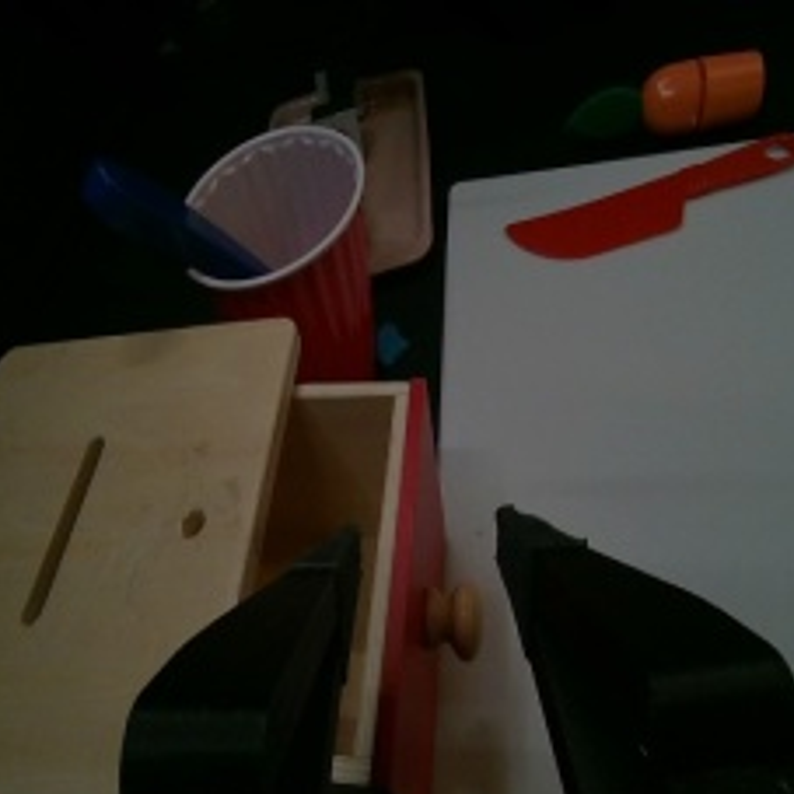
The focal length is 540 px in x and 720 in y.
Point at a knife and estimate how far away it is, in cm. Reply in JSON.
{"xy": [648, 211], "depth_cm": 34.0}
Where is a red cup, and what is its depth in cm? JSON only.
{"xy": [292, 197], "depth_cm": 29.5}
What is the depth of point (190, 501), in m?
0.180
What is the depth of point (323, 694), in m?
0.115
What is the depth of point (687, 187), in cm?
34.3
